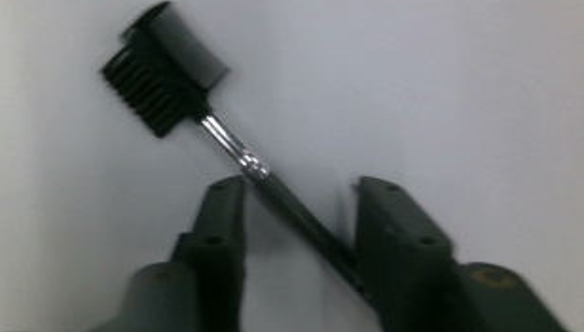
From where the picture was taken, the point at 308,16 is about 10.7 cm away.
The camera sees the point at 285,175 at a depth of 10.9 cm.
Judging by eye, the point at 14,249 is 10.4 cm from the camera.
